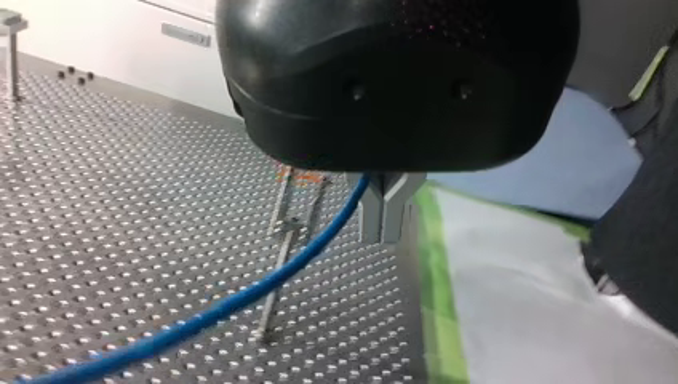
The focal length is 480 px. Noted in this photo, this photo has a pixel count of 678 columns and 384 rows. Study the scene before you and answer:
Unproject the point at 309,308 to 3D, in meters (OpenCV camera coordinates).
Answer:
(-0.034, 0.097, 0.468)

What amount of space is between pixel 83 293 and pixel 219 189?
0.752 feet

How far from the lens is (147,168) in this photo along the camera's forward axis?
1.945 ft

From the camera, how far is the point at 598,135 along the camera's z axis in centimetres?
108.0

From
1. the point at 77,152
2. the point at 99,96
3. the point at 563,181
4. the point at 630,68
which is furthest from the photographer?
the point at 630,68

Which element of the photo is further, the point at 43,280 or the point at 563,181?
the point at 563,181

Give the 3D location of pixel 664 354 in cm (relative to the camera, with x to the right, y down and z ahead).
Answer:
(40.7, 18.7, 61.8)

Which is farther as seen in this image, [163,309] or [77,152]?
[77,152]

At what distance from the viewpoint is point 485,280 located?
62.1 centimetres

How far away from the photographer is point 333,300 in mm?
489

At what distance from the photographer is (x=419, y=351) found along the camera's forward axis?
0.464m

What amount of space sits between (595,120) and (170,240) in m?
1.010

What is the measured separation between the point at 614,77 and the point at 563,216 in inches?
18.97

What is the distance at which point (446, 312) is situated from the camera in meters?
0.527

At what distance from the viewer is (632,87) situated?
113.9 centimetres

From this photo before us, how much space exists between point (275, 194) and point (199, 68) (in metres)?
0.722

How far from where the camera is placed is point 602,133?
3.567ft
